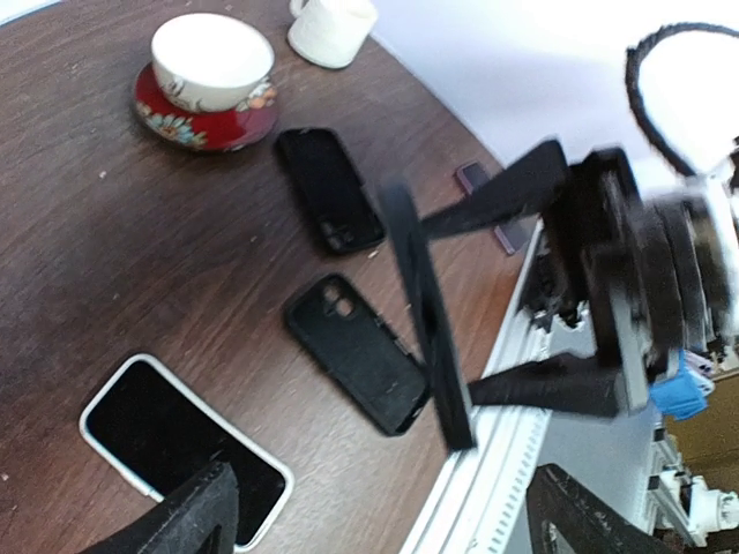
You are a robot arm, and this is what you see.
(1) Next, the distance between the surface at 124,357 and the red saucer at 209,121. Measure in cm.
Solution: 23.8 cm
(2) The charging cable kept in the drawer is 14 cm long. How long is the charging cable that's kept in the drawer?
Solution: The charging cable is 14 cm long.
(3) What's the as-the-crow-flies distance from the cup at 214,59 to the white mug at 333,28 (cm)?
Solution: 19.8 cm
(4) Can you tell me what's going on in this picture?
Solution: A black robotic gripper on the right holds a thin, dark object over a brown table with phones or phone cases, a white cup on a red floral saucer and a white mug.
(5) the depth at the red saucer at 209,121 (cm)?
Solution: 33.7 cm
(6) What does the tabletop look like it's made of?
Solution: Dark brown wood
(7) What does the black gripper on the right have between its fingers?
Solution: It's holding a thin, flat, dark object seen nearly edge-on.
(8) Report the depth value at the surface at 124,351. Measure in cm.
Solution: 23.8 cm
